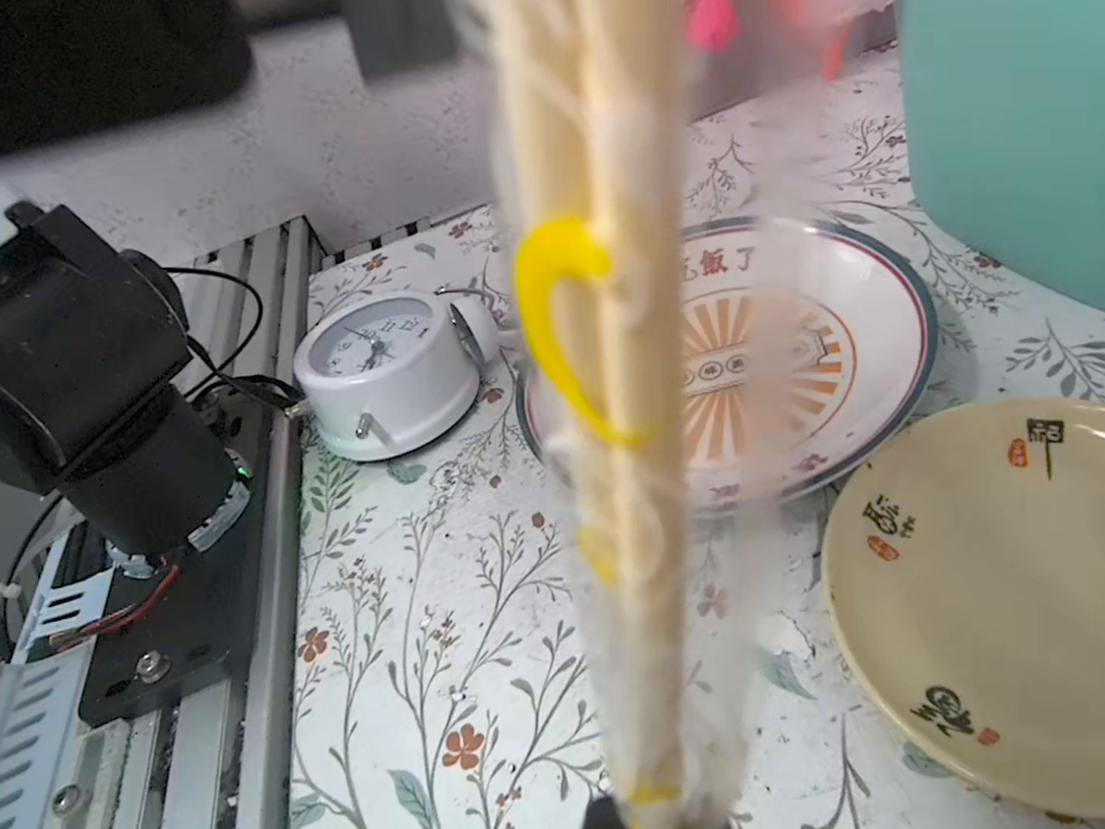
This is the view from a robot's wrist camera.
Q: Which way, up or down in the image, would the cream plate near 1078,588 have to slide to end up at the patterned plate near 870,323?
A: Up
Q: Along the camera's depth axis, is the white clock near 397,353 closer or farther than the cream plate near 1078,588?
A: Farther
Q: Does the white clock near 397,353 measure under 20 cm across? True or false?
A: True
Q: The patterned plate near 870,323 is the destination. Which way should the cream plate near 1078,588 be pushed: left or right?
A: Left
Q: To get to the white clock near 397,353 in this view, which way must the cream plate near 1078,588 slide, left or right?
A: Left
Q: Image-space vertical direction of the cream plate near 1078,588 relative to the white clock near 397,353: up or down?
A: Down
